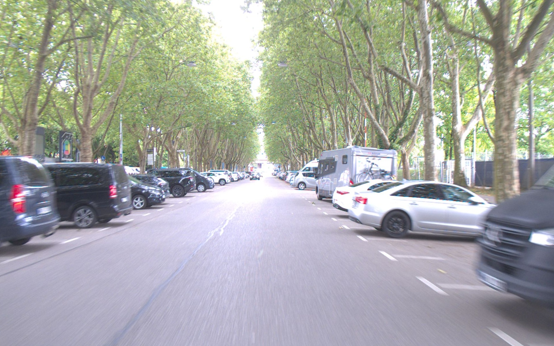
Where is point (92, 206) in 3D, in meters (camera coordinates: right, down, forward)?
(-5.50, 0.95, 14.65)

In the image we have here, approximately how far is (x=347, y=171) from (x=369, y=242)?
13006mm

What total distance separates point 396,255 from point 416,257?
1.29 ft

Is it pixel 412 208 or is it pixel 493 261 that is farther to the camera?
pixel 412 208

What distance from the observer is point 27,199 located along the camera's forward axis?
983 cm

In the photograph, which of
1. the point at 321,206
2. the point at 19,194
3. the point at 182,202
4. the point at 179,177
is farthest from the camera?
the point at 179,177

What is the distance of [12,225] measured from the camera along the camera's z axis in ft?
31.3

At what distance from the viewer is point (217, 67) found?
4792 centimetres

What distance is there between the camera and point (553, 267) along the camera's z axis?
186 inches

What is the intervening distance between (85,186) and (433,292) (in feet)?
37.3

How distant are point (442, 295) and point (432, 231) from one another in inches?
247

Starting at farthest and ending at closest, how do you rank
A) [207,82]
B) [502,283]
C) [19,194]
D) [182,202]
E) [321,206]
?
[207,82]
[182,202]
[321,206]
[19,194]
[502,283]

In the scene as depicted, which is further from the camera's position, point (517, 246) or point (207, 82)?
point (207, 82)

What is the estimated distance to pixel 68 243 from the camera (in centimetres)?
1133

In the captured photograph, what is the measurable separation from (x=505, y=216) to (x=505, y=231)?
16 centimetres

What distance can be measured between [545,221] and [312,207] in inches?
703

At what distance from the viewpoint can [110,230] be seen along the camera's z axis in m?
14.2

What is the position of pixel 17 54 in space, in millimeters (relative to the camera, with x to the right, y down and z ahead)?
(-17446, -7584, 32941)

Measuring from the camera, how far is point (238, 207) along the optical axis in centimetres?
2232

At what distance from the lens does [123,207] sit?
49.2 feet

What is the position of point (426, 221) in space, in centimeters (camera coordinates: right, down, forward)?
(378, 117, 1233)

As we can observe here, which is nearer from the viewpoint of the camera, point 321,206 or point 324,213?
point 324,213

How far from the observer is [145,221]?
1638cm
